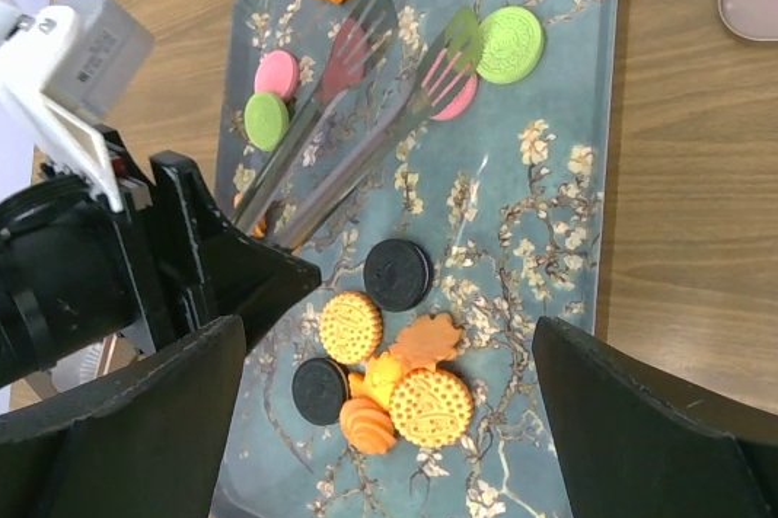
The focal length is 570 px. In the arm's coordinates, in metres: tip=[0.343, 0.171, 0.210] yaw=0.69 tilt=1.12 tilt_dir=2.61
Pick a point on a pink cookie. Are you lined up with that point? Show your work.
Pink cookie: pixel (458, 99)
Where the gripper would land if lowered straight down: (595, 311)
Error right in the image ≈ -0.073 m
Error up in the image ≈ 0.130 m
Image right, in the arm's axes = (cos(yaw), sin(yaw)) = (cos(0.69), sin(0.69)) = (0.771, 0.637)
Image up, in the arm's axes = (-sin(yaw), cos(yaw)) = (-0.637, 0.771)
Move = error right × image right + error up × image up = -0.073 × (0.771, 0.637) + 0.130 × (-0.637, 0.771) = (-0.139, 0.054) m
Goal = tip + move = (0.343, 0.171) + (-0.139, 0.054) = (0.204, 0.225) m
Distance to move = √((-0.139)² + 0.054²) = 0.149 m
Lined up (within 0.02 m)? 0.149 ≥ 0.02, so no
